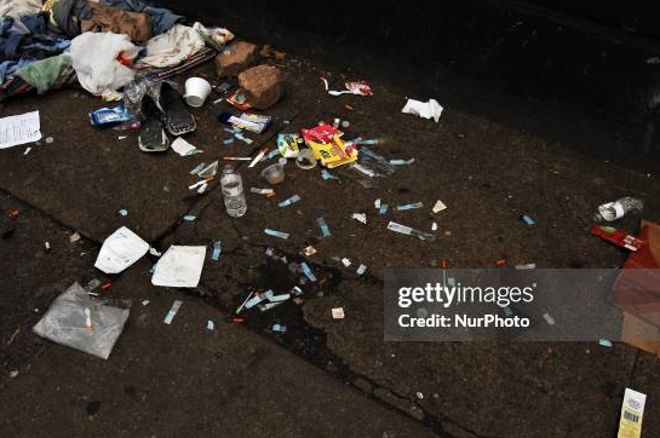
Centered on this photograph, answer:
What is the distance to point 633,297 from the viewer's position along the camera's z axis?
3019 mm

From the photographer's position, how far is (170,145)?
395 cm

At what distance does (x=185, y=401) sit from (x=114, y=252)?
108 centimetres

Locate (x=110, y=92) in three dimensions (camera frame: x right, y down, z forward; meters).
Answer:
(-1.82, -1.05, 4.41)

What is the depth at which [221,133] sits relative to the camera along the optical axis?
4.08 m

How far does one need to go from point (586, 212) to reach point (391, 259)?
1361mm

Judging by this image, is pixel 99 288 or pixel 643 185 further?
pixel 643 185

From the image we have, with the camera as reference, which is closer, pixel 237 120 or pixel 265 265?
pixel 265 265

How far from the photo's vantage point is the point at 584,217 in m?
3.48

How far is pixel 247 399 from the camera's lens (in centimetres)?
261

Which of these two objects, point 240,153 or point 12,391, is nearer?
point 12,391

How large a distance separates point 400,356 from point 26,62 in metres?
3.99

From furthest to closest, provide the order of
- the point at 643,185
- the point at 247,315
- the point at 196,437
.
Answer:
the point at 643,185 → the point at 247,315 → the point at 196,437

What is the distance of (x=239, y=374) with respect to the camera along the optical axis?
8.86ft

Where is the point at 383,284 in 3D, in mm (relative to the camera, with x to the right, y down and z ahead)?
(307, 382, 3096)

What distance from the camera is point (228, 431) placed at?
250cm

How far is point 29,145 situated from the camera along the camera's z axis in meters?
3.98

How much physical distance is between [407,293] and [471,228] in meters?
0.68

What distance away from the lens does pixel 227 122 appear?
416cm

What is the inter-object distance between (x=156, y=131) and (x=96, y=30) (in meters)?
1.51

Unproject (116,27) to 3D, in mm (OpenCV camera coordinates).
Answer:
(-1892, -1704, 4710)

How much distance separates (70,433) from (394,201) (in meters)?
2.27

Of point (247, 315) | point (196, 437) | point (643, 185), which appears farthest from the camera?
point (643, 185)
